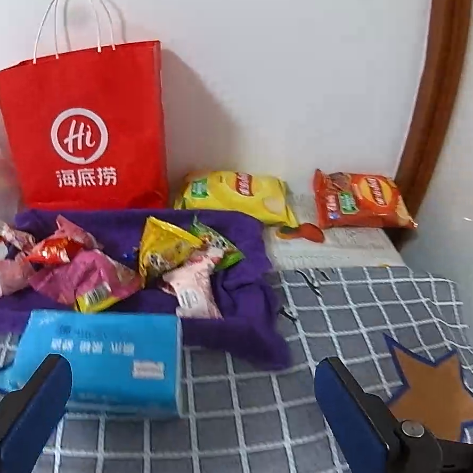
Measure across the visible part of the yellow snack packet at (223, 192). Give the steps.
True size ≈ 16.3 cm
Edges: (186, 186), (286, 204)
Apparent size = √((286 − 186)² + (204 − 186)²) = 102 px
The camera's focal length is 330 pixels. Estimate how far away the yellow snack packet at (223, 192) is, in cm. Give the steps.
Distance from the camera = focal length × true size ÷ apparent size = 330 × 16.3 ÷ 102 = 52.7 cm
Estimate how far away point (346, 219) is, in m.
0.50
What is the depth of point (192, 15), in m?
0.37
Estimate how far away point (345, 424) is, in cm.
8.1
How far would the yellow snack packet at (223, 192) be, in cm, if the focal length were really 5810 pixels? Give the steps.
Distance from the camera = focal length × true size ÷ apparent size = 5810 × 16.3 ÷ 102 = 928.5 cm
